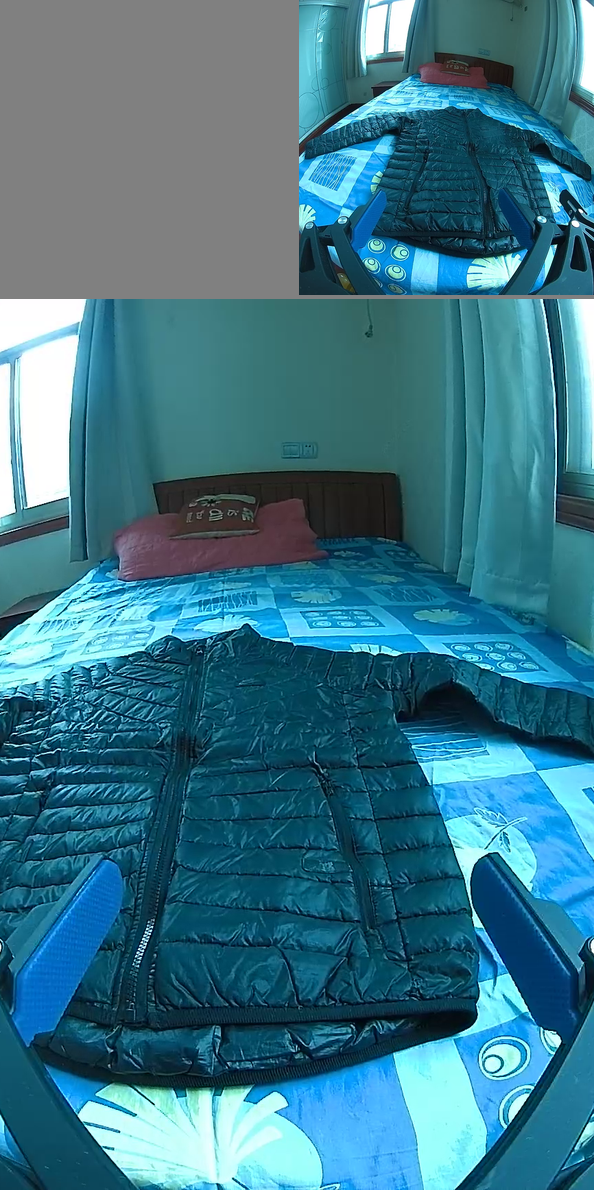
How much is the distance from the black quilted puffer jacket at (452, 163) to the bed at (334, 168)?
It's about 38.0 cm.
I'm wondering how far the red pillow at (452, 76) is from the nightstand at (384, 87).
About 91.0 cm.
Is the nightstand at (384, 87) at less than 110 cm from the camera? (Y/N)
N.
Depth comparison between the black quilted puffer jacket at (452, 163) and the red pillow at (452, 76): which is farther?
It's the red pillow.
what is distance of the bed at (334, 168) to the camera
33.6 cm, roughly.
